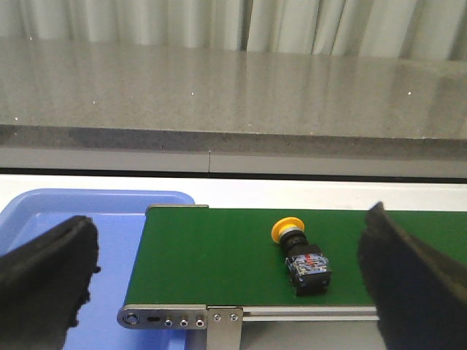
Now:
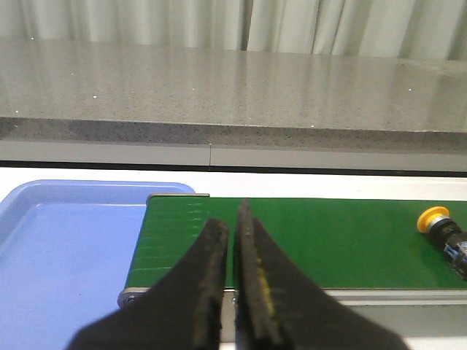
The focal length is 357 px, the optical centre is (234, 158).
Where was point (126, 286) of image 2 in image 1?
[125, 303]
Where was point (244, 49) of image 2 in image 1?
[243, 49]
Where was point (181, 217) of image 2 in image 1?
[180, 230]
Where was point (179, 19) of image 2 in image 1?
[179, 19]
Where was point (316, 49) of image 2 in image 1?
[316, 50]
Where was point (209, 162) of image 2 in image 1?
[208, 169]
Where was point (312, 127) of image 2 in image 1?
[311, 134]
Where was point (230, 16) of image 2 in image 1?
[230, 16]
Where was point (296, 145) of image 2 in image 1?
[295, 152]
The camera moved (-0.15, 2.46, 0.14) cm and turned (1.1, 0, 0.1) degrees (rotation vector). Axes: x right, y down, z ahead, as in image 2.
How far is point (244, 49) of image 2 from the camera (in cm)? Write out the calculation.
In image 1: (243, 49)
Lens distortion: small
Without the rotation = (243, 49) rotated by (-1.1, 0, -0.1) degrees = (243, 56)
Shift in y = 56 - 49 = 7 px, too small to triangulate
Depth ≈ 116.6 cm
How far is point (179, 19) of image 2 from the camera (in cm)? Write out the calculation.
In image 1: (179, 19)
Lens distortion: small
Without the rotation = (179, 19) rotated by (-1.1, 0, -0.1) degrees = (179, 27)
Shift in y = 27 - 19 = 8 px, too small to triangulate
Depth ≈ 111.4 cm
